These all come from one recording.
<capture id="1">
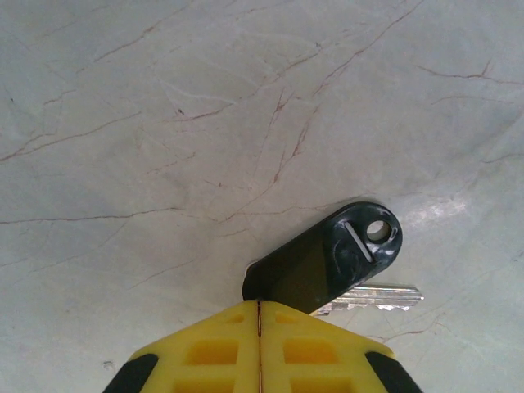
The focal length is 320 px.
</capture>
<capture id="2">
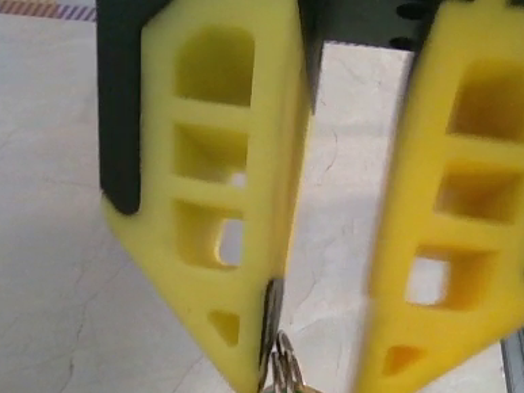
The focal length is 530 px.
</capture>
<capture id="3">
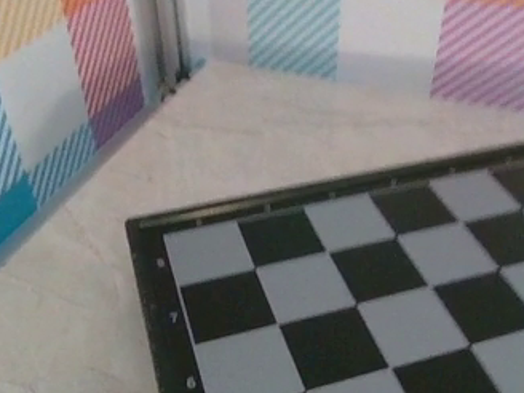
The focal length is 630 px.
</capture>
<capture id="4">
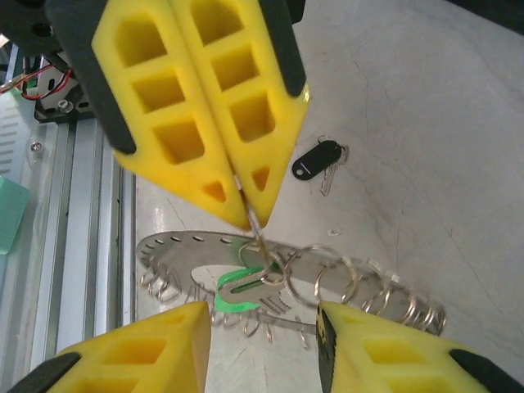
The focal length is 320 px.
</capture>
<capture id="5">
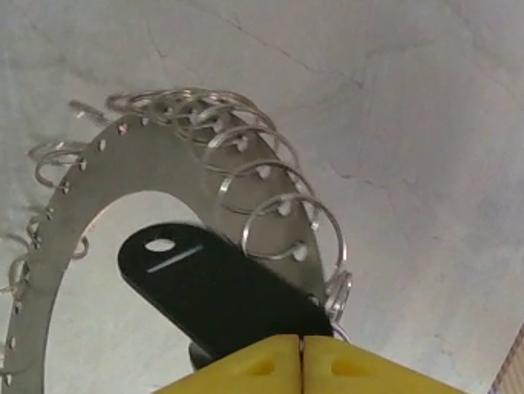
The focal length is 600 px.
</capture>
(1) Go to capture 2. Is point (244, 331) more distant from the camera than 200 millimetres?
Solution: No
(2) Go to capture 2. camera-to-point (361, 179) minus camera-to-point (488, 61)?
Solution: Along the optical axis, point (361, 179) is offset behind point (488, 61) by 350 millimetres.
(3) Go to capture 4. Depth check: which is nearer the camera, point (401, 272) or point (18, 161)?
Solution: When point (401, 272) and point (18, 161) are compared by distance to the camera, the closer is point (401, 272).
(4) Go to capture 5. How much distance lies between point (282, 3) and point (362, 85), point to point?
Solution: A string stretched from point (282, 3) to point (362, 85) would measure 80 millimetres.
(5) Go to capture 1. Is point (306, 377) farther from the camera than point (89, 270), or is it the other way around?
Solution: Of point (306, 377) and point (89, 270), the one farther from the camera is point (89, 270).
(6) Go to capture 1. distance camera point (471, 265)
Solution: Seen from the camera, point (471, 265) lies at a depth of 93 millimetres.
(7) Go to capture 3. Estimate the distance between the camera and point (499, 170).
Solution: The image puts point (499, 170) at a depth of 387 millimetres.
